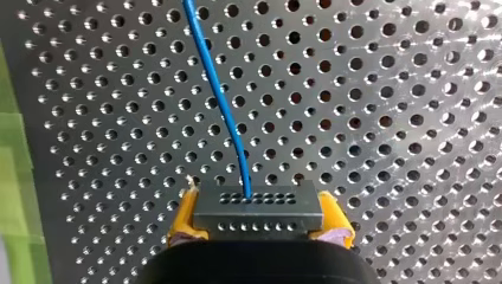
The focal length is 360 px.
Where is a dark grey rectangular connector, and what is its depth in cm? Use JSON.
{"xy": [280, 214], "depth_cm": 11.1}
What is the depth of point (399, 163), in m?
0.255
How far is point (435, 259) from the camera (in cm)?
27.2
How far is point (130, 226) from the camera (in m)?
0.298
